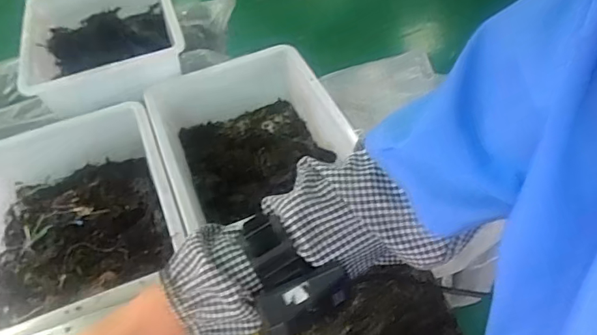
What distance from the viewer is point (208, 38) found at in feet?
3.621

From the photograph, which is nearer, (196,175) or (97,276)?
(97,276)

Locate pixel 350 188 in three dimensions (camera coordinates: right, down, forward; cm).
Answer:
(4.0, 1.6, 36.7)

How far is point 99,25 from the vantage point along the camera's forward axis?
38.55 inches

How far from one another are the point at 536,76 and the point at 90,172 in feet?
2.383

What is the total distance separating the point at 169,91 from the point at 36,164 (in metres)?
0.251

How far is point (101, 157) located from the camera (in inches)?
33.74

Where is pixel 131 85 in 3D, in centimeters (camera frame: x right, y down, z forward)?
(-29.5, -14.4, 87.1)

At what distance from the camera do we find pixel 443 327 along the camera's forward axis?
20.99 inches

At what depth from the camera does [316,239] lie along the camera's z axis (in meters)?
0.363

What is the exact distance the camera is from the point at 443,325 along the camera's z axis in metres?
0.534

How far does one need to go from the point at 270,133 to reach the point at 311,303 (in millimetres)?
531

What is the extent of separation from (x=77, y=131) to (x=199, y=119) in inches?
8.13

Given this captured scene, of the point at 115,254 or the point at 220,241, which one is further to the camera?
the point at 115,254

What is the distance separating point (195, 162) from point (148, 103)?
0.430ft

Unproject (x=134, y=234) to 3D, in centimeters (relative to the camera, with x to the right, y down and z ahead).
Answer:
(-23.0, 9.5, 68.9)

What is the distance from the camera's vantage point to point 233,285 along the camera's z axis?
1.176 ft

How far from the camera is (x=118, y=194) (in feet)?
2.477

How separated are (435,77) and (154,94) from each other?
871 mm

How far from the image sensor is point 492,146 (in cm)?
29.5

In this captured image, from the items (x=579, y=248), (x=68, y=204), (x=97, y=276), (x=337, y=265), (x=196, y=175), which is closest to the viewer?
(x=579, y=248)

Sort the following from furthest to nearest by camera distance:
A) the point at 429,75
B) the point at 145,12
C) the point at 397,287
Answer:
the point at 429,75, the point at 145,12, the point at 397,287

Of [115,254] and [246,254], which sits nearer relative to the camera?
[246,254]
